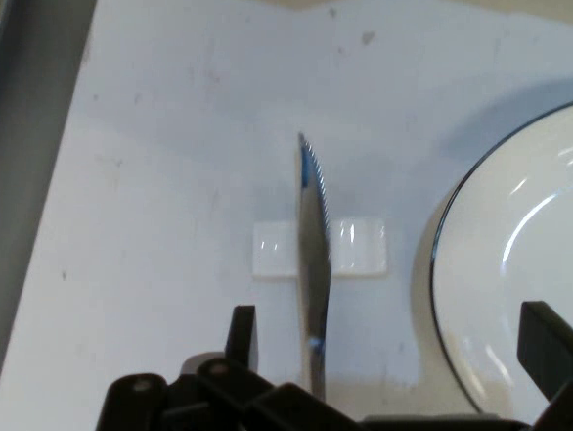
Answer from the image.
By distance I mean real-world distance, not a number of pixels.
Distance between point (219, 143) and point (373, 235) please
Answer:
11.2 cm
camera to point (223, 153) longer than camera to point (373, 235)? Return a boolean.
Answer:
True
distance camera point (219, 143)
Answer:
35.3 cm
